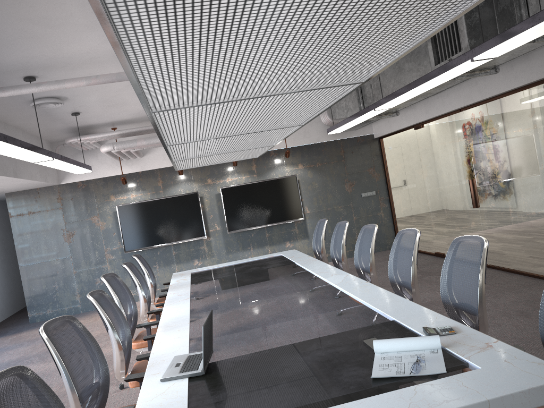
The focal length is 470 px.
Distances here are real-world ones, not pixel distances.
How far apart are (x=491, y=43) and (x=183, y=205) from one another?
694cm

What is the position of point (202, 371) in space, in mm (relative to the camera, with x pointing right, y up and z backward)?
(-398, -959, -2705)

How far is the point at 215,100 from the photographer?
2.79m

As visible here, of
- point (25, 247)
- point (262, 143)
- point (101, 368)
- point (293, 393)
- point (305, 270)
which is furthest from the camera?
point (25, 247)

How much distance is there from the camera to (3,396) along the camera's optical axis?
72.6 inches

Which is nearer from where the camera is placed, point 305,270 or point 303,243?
point 305,270

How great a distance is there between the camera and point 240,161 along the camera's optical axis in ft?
31.8

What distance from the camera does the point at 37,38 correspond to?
4.03 m

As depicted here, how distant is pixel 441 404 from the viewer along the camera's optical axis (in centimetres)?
192

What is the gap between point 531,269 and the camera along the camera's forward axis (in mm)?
6222

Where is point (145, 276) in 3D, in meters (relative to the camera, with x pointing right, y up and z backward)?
(-1.72, -0.99, -6.42)

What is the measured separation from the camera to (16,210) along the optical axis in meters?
9.00

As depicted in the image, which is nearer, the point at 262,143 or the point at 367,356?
the point at 367,356

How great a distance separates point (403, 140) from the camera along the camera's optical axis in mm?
9149

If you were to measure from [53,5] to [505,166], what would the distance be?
5655mm

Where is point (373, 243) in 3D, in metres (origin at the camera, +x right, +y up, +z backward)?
(1.07, -0.41, -4.94)

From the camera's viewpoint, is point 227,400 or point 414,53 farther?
point 414,53

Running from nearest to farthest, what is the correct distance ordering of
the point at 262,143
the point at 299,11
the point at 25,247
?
the point at 299,11 < the point at 262,143 < the point at 25,247

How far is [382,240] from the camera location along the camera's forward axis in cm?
1023

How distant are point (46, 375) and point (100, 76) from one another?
3.59m

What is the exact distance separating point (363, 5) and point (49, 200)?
8.77m

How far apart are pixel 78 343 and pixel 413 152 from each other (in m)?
7.27

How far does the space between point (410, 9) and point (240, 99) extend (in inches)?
49.2
